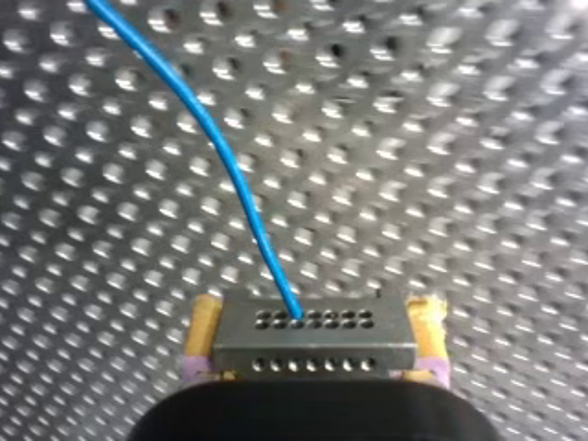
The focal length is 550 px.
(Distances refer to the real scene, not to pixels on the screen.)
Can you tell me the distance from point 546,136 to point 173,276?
7.07 inches

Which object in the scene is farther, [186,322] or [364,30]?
[186,322]

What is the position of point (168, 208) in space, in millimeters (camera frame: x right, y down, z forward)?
(-57, -5, 253)

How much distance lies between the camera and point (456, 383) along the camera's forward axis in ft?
0.954

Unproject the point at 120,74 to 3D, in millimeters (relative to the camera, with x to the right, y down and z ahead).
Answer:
(-68, -57, 221)

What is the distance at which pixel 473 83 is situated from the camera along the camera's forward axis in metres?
0.203

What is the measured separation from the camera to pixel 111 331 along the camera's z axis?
0.996 feet

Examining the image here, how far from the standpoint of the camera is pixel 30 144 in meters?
0.244

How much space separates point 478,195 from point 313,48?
0.297 ft

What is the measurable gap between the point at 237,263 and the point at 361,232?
0.203 feet

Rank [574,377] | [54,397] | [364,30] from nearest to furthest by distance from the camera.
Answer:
[364,30], [574,377], [54,397]

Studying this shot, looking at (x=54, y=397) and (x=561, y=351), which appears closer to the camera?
(x=561, y=351)

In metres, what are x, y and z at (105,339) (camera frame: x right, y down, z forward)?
(-0.104, 0.066, 0.309)

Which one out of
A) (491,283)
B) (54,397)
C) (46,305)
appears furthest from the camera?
(54,397)

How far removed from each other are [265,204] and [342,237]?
0.038m

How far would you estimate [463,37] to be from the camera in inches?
7.70

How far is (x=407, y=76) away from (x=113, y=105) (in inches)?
4.63

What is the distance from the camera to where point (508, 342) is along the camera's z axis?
0.888 ft

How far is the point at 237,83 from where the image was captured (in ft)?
0.709

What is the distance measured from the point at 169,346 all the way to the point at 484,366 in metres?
0.168

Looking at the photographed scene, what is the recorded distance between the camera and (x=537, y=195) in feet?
0.738

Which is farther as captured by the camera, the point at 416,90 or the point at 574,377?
the point at 574,377

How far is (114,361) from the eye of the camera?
318 mm
